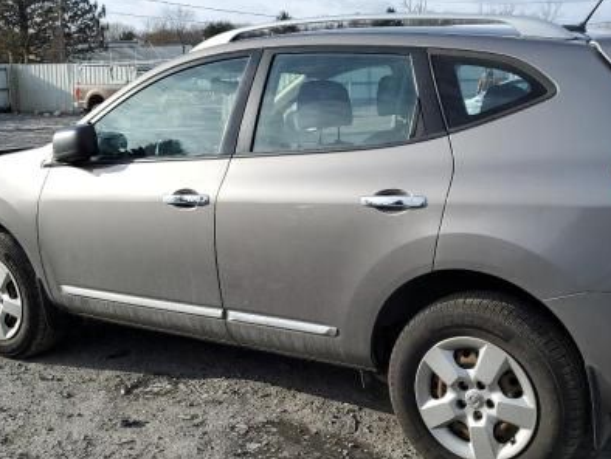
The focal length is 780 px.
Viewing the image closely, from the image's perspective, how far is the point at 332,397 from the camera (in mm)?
3960

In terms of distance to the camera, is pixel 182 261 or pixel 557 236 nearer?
pixel 557 236

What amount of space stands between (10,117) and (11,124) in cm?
625

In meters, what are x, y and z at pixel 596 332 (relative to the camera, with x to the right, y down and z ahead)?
(1.02, 0.36, 2.68)

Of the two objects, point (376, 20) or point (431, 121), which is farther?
point (376, 20)

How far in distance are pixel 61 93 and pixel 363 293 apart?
3767cm

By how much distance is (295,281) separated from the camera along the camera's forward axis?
11.1 feet

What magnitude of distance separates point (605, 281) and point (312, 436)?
157 centimetres

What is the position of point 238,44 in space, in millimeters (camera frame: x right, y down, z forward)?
(-324, -898, 3810)

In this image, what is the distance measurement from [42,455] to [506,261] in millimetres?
2184

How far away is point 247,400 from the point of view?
3.95 m

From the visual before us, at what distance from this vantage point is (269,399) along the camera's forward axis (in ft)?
13.0

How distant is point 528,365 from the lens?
279 cm

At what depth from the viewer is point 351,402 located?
12.8ft

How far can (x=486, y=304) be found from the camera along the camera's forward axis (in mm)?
2874

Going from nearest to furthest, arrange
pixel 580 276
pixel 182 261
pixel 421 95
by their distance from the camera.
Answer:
1. pixel 580 276
2. pixel 421 95
3. pixel 182 261

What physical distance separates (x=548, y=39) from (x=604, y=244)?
2.93 ft

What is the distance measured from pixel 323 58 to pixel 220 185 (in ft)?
2.42

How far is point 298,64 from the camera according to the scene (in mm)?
3577

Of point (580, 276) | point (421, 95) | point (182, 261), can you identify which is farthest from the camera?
point (182, 261)

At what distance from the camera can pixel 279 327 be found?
3493 mm

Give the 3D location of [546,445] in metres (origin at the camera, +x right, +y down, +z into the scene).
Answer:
(0.89, 0.80, 2.82)

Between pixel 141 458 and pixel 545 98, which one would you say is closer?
pixel 545 98
